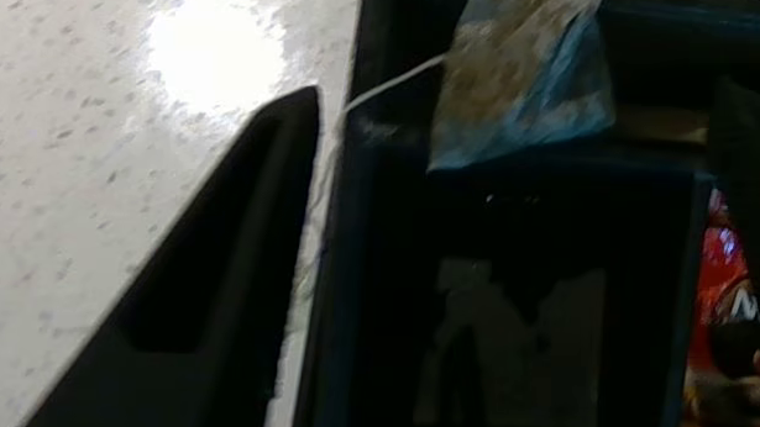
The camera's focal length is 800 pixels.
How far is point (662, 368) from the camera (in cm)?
18.8
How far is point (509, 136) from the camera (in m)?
0.163
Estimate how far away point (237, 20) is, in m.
0.262
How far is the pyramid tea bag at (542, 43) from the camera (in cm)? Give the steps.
True span ≈ 3.3 cm
Endpoints: (445, 53), (603, 37)
Span in pixels = √((603 - 445)² + (53 - 37)²) = 159 px
Depth = focal length × true span / span in pixels = 800 × 3.3 / 159 = 16.6 cm
